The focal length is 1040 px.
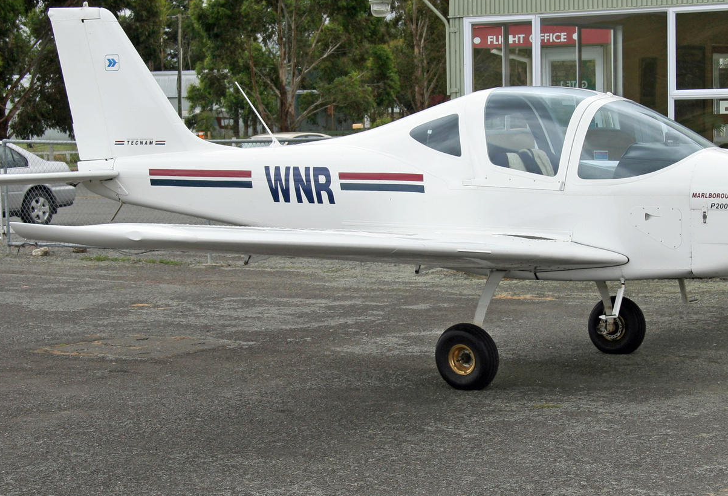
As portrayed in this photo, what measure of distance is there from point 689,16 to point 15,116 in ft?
93.9

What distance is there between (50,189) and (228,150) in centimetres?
1076

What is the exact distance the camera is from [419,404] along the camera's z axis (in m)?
6.61

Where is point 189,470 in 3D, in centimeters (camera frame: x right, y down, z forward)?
(-87, 111, 532)

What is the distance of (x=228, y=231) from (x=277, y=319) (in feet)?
10.9

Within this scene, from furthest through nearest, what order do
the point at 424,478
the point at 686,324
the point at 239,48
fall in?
the point at 239,48, the point at 686,324, the point at 424,478

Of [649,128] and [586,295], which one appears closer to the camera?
[649,128]

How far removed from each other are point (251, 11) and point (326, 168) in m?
34.0

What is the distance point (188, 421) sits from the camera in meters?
6.32

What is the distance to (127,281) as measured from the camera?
12.8m

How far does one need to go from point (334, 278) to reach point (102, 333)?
373cm

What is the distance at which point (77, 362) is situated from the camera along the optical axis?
8.18 metres

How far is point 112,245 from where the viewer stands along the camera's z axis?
6395mm

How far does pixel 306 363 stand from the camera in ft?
26.1

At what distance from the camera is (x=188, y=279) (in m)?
12.9

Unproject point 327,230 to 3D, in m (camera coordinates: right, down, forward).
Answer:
(-0.27, -0.13, 7.68)

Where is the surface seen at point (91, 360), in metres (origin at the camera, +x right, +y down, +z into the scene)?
(-2.12, 0.87, 8.27)

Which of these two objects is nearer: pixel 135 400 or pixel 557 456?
pixel 557 456

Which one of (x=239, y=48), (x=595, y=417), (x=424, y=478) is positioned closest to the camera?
(x=424, y=478)

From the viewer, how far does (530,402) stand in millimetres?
6546

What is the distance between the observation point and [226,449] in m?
5.69

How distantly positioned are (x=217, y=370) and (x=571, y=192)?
2.92 meters

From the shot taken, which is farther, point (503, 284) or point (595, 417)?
point (503, 284)
